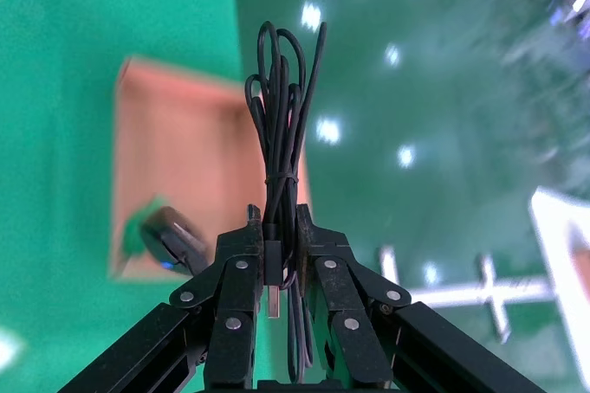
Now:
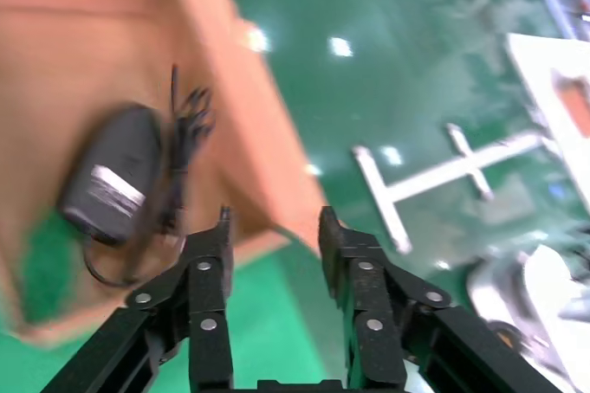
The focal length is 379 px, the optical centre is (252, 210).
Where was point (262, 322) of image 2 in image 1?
[265, 336]
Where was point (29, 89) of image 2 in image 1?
[174, 145]
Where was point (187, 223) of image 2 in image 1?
hidden
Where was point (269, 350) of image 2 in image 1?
[264, 356]
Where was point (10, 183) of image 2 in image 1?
[148, 195]
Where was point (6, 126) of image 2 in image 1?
[156, 163]
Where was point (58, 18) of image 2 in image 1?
[202, 108]
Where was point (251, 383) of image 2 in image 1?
hidden
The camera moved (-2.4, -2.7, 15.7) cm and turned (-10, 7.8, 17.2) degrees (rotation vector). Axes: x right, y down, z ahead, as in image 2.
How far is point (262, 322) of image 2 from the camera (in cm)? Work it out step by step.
In image 1: (265, 336)
Lens distortion: small
Without the rotation = (265, 336) rotated by (10, -7.8, -17.2) degrees = (240, 265)
Disparity in y = 265 − 322 = -57 px
Pixels from centre = 265 − 210 = 55 px
Depth = (focal length × move down − pixels from centre × move ahead) ÷ disparity = (379 × (-2.7) − 55 × 15.7) ÷ (-57) = (-1023.3 − 863.5) ÷ (-57) = -1886.8 ÷ (-57) = 33.1 cm
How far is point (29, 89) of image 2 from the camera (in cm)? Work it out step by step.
In image 1: (174, 145)
Lens distortion: small
Without the rotation = (174, 145) rotated by (10, -7.8, -17.2) degrees = (87, 108)
Disparity in x = 87 − 29 = 58 px
Pixels from centre = 87 − 252 = -165 px
Depth = (focal length × move right − pixels from centre × move ahead) ÷ disparity = (379 × (-2.4) − (-165) × 15.7) ÷ 58 = (-909.6 − (-2590.5)) ÷ 58 = 1680.9 ÷ 58 = 29.0 cm
